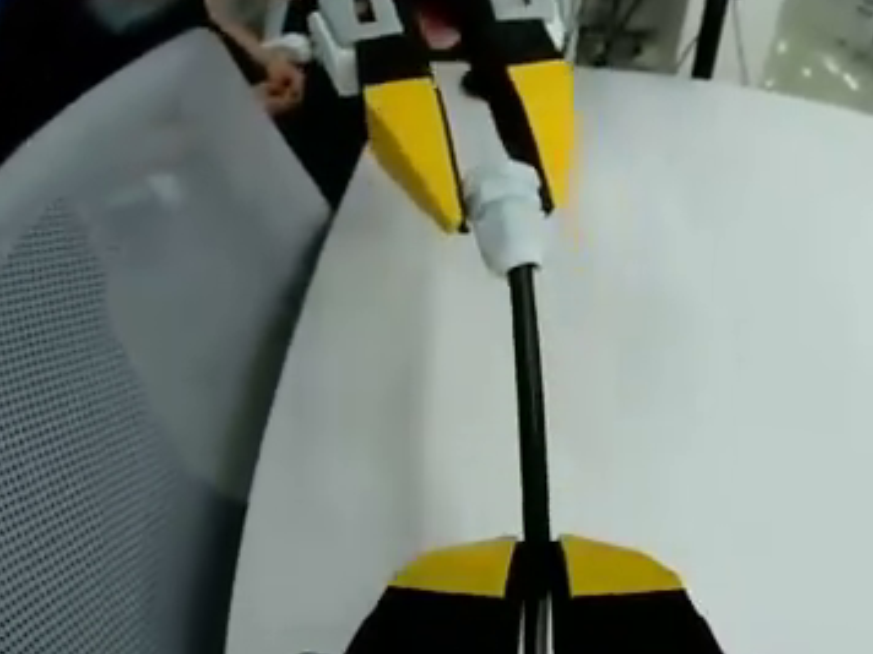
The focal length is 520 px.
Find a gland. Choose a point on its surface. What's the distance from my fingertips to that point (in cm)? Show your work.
Where the fingertips would meet: pixel (530, 524), depth ≈ 12.5 cm
Gland: pixel (508, 216), depth ≈ 12.8 cm
Ahead = object depth - fingertip depth = 12.8 - 12.5 = 0.3 cm
Right of the fingertips ≈ -0.6 cm
Down from the fingertips ≈ -7.9 cm
Total distance = √(ahead² + right² + down²) = √(0.3² + (-0.6)² + (-7.9)²) = 7.9 cm
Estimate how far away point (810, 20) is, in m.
3.833
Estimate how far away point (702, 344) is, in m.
0.288
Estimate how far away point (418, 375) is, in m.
0.265
